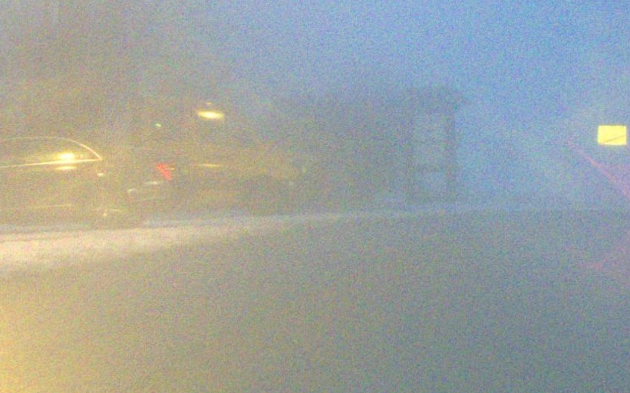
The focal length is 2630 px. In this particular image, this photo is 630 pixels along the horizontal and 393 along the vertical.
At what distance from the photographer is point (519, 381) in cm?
1501

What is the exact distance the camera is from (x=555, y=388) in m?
14.7

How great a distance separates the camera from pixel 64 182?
38.9 meters

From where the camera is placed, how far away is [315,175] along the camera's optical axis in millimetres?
48616

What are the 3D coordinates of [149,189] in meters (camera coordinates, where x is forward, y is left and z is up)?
(38.63, 2.43, 0.10)

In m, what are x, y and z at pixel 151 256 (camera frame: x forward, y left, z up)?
(29.36, 1.82, -0.66)

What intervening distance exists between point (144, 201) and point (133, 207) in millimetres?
218

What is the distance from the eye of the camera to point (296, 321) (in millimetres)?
19571

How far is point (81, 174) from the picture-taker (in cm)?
3880

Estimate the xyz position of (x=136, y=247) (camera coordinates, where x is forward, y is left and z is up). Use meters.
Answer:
(30.01, 2.04, -0.58)

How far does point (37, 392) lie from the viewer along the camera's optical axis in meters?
14.0

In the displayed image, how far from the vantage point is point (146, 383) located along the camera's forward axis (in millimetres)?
14853

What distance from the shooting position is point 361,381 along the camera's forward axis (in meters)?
14.8
